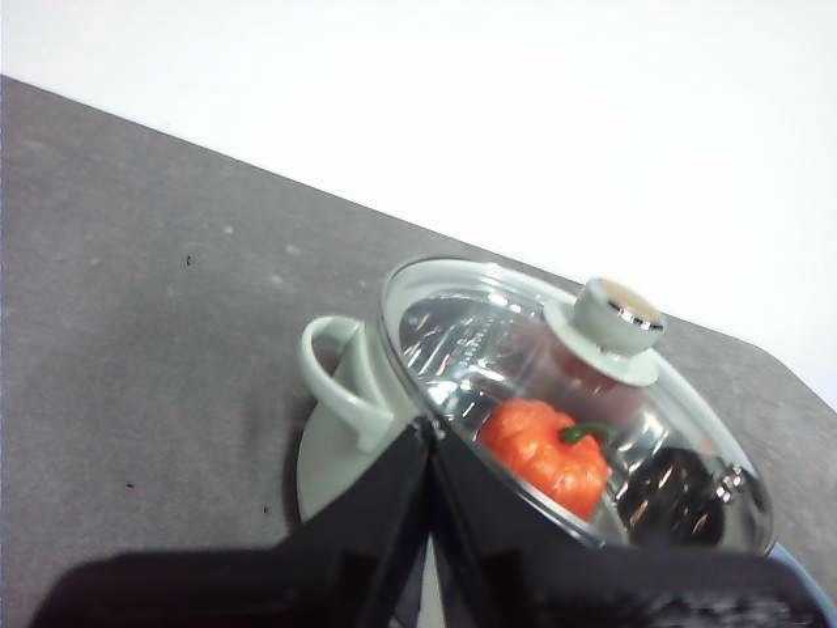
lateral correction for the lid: right
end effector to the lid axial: 27 centimetres
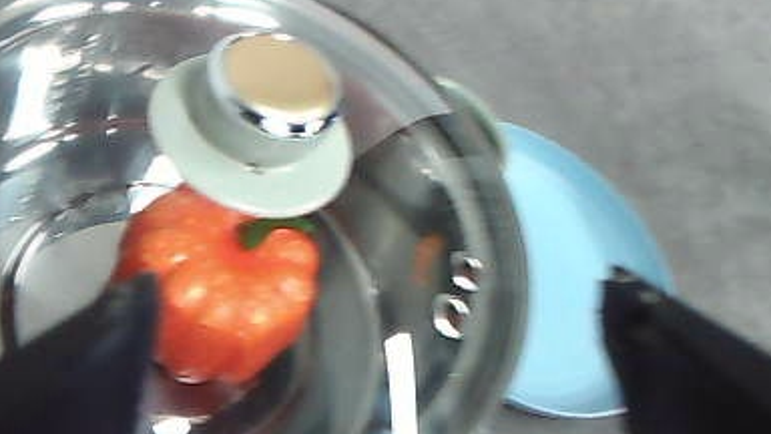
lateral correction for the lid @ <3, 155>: left
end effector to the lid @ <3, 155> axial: 22 centimetres
